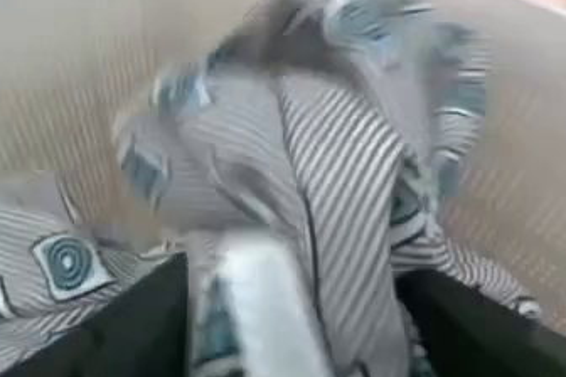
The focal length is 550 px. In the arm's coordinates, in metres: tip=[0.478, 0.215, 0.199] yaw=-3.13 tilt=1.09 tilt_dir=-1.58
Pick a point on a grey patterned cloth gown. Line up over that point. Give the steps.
Grey patterned cloth gown: at (327, 194)
Where the gripper would land: (296, 277)
Gap right in the image ≈ 0.003 m
Gap up in the image ≈ 0.005 m
Image right, in the arm's axes = (cos(yaw), sin(yaw)) = (cos(-3.13), sin(-3.13)) = (-1.000, -0.012)
Image up, in the arm's axes = (-sin(yaw), cos(yaw)) = (0.012, -1.000)
Move = gap right × image right + gap up × image up = 0.003 × (-1.000, -0.012) + 0.005 × (0.012, -1.000) = (-0.003, -0.005) m
Target = tip + move = (0.478, 0.215) + (-0.003, -0.005) = (0.475, 0.210) m
Distance to move = √((-0.003)² + (-0.005)²) = 0.006 m
Lined up to begin with (within 0.02 m)? 0.006 < 0.02, so yes
